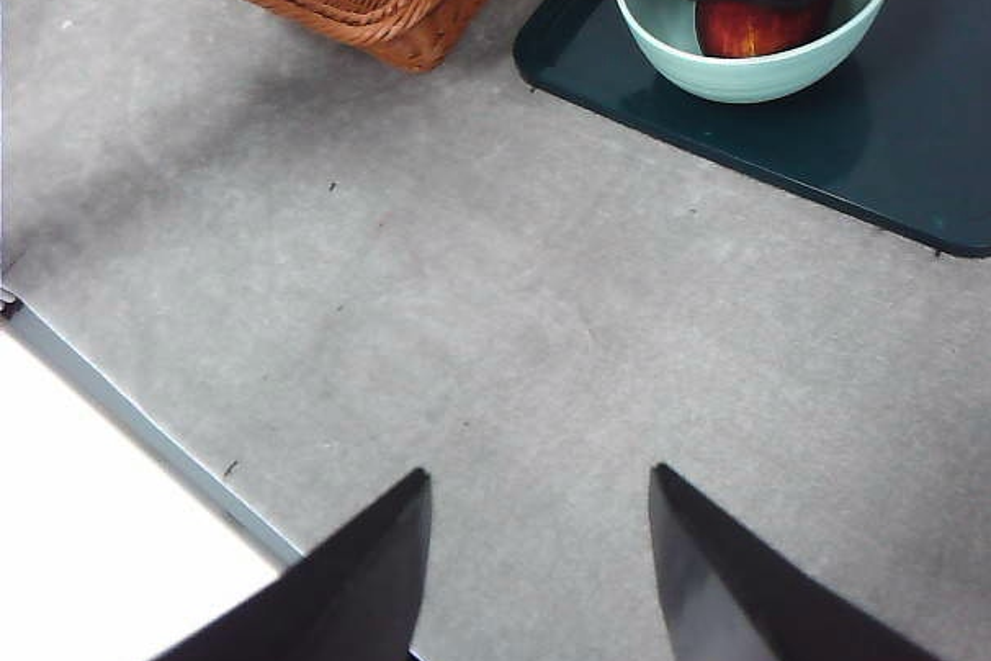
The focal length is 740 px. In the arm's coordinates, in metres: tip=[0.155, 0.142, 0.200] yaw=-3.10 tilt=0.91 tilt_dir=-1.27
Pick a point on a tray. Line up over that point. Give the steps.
Tray: pixel (921, 139)
Spot straight below the gripper: (681, 615)
Gap right in the picture ≈ 0.121 m
Gap up in the picture ≈ 0.191 m
Picture right, in the arm's axes = (cos(yaw), sin(yaw)) = (cos(-3.10), sin(-3.10)) = (-0.999, -0.042)
Picture up, in the arm's axes = (-sin(yaw), cos(yaw)) = (0.042, -0.999)
Move = gap right × picture right + gap up × picture up = 0.121 × (-0.999, -0.042) + 0.191 × (0.042, -0.999) = (-0.113, -0.196) m
Target = tip + move = (0.155, 0.142) + (-0.113, -0.196) = (0.042, -0.054) m
Distance to move = √((-0.113)² + (-0.196)²) = 0.226 m
Lined up to begin with (within 0.02 m)? 0.226 ≥ 0.02, so no
